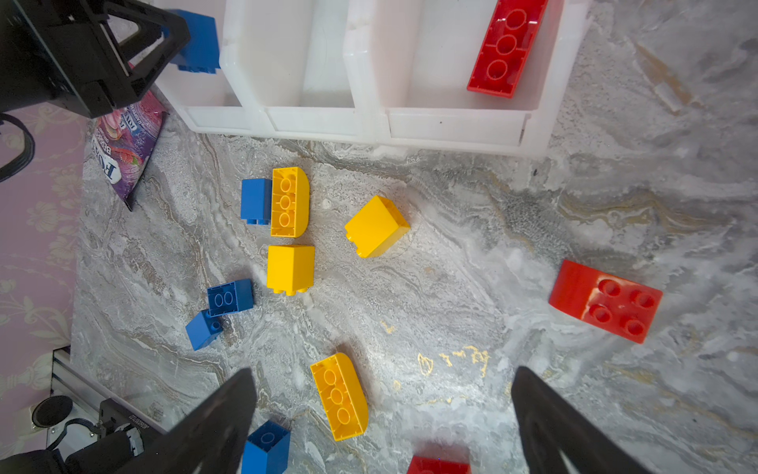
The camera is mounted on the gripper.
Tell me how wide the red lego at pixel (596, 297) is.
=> 30 mm
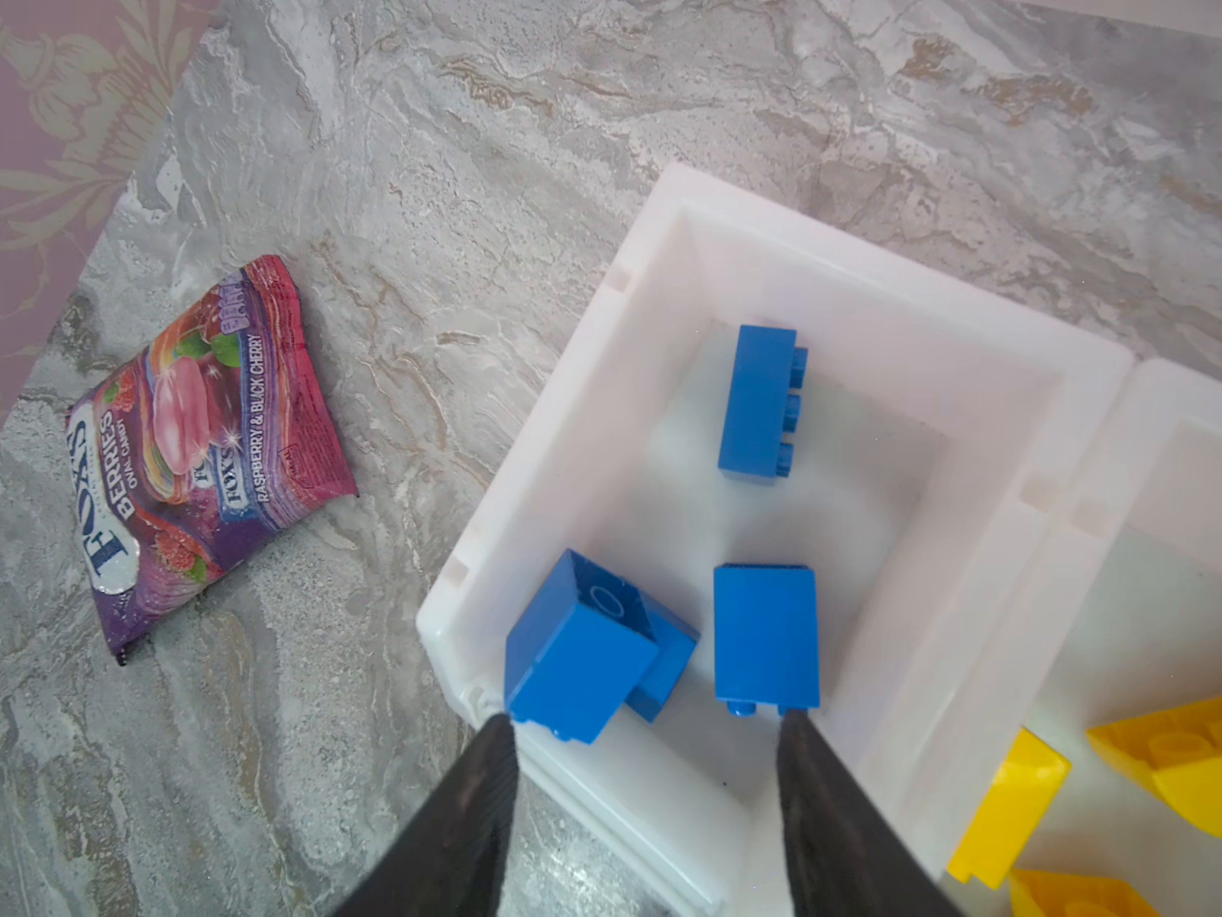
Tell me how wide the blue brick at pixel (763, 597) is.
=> 32 mm
